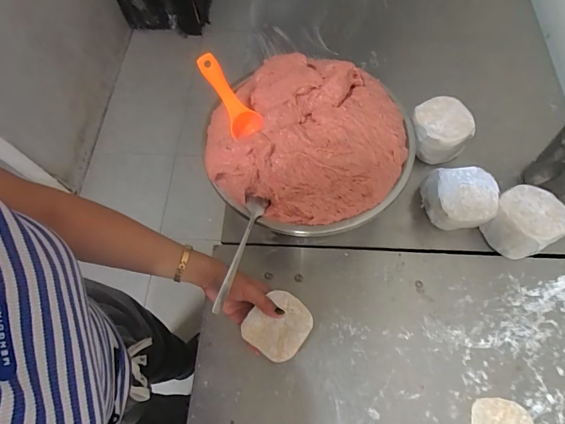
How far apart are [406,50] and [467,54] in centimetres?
12.5

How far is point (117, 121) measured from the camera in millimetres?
1732

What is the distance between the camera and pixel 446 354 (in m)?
0.488

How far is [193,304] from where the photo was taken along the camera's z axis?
4.412 feet

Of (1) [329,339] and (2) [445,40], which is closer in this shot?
(1) [329,339]

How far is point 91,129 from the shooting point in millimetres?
1615

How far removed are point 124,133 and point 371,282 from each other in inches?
61.21

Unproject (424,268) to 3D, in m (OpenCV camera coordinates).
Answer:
(0.213, 0.085, 0.533)

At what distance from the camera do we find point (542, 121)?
630 mm

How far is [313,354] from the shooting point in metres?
0.495

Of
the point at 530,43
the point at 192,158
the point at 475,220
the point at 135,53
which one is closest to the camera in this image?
the point at 475,220

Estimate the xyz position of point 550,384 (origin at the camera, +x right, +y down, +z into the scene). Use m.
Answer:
(0.352, 0.227, 0.465)

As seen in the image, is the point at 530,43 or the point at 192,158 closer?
the point at 530,43

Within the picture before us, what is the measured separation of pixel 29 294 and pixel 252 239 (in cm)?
36.1

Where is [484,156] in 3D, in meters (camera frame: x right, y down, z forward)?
(0.361, -0.099, 0.632)

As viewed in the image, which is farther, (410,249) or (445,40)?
(445,40)

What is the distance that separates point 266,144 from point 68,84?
4.891 ft

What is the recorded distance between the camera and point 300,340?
46.3cm

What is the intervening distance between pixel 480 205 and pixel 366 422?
332mm

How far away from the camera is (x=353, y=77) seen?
0.457 metres

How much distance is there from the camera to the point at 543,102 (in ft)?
2.124

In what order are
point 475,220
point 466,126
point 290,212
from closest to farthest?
1. point 290,212
2. point 475,220
3. point 466,126

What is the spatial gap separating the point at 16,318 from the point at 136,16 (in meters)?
2.086
